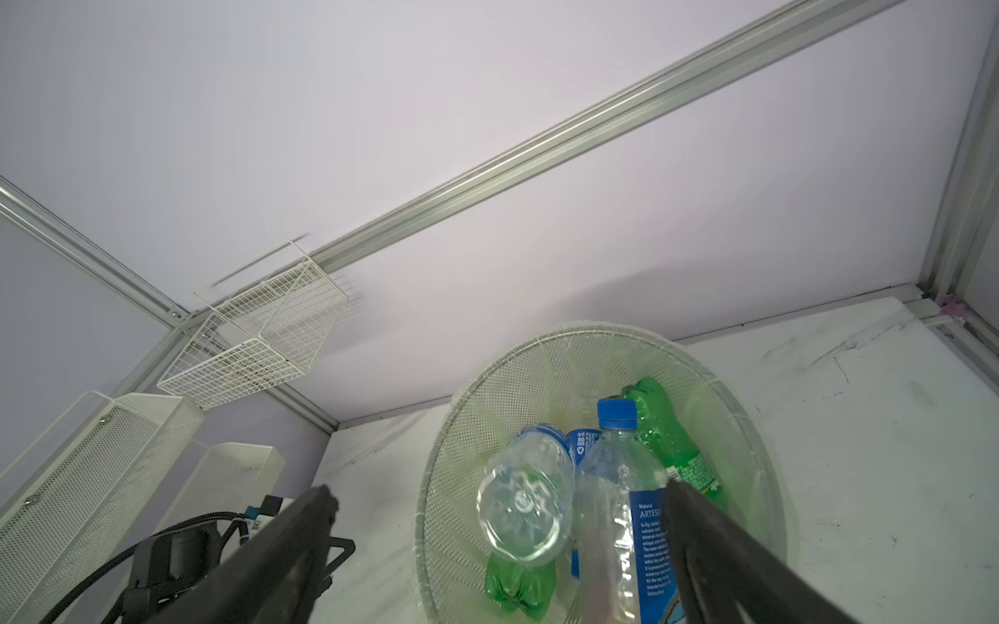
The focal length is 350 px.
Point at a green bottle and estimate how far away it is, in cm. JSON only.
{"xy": [522, 588], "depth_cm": 30.1}
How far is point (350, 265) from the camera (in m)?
0.583
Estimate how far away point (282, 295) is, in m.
0.608
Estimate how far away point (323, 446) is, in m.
0.903
